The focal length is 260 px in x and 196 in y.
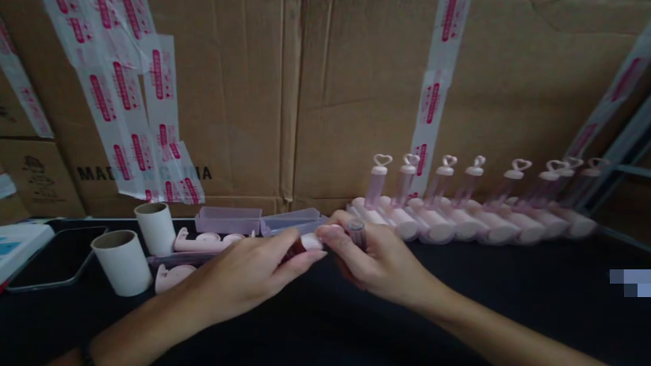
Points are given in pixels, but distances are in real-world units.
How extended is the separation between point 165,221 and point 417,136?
1.563 ft

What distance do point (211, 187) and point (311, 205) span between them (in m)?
0.206

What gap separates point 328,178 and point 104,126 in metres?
0.404

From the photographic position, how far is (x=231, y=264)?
0.200 metres

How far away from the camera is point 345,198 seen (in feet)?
1.809

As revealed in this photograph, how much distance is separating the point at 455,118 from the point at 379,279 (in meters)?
0.434

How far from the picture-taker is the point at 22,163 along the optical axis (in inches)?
14.40

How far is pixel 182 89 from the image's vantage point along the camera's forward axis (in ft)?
1.222

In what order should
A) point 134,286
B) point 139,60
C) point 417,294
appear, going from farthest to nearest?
point 139,60
point 134,286
point 417,294

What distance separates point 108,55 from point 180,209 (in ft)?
1.123

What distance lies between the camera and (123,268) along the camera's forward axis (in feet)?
0.863

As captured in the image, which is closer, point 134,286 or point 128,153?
point 134,286

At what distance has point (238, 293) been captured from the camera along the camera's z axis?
192 millimetres

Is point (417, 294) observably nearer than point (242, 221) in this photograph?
Yes

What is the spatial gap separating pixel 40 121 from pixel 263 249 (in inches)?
17.78

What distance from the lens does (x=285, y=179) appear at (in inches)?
19.50

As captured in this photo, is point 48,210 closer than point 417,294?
No

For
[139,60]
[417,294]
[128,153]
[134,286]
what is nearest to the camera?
[417,294]

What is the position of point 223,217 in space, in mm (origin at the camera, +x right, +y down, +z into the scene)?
(-187, 82, 447)

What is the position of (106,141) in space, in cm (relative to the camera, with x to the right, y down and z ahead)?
(-36.4, -9.3, 38.5)

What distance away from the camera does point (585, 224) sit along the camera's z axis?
0.550 metres

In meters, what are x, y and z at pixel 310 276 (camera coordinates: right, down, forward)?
(-0.022, 0.176, 0.364)

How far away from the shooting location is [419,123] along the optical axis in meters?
0.499
